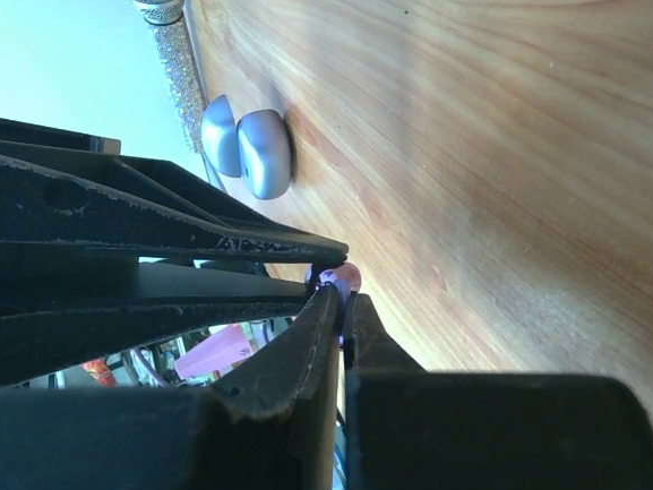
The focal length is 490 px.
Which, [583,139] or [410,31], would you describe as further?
[410,31]

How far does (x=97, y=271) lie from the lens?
0.470 ft

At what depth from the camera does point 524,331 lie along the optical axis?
12.3 cm

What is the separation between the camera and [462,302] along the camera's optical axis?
15.0 centimetres

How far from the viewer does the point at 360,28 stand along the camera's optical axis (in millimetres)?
158

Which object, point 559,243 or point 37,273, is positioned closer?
point 559,243

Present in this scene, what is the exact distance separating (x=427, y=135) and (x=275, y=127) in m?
0.152

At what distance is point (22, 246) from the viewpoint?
0.130m

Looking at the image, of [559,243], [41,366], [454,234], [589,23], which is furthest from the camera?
[454,234]

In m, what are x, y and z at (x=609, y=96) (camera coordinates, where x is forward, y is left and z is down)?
(0.078, -0.048, -0.025)

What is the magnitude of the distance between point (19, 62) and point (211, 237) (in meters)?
0.767

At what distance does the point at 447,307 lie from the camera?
162 millimetres

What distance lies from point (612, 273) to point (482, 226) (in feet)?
0.136

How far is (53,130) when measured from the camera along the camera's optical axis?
15.9cm

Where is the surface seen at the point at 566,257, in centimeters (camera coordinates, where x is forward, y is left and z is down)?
(10.0, -5.1, 0.3)

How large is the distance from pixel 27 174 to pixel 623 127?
12.1 centimetres

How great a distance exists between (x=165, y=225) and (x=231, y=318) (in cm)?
3.3

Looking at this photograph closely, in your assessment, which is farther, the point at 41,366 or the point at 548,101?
the point at 41,366

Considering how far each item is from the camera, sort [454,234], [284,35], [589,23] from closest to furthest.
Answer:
[589,23]
[454,234]
[284,35]

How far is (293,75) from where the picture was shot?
0.793ft

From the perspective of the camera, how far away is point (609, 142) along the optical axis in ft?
0.266

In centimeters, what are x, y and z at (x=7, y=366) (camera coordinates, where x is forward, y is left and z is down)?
(11.7, 7.3, 2.8)

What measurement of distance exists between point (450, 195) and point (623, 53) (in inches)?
2.63
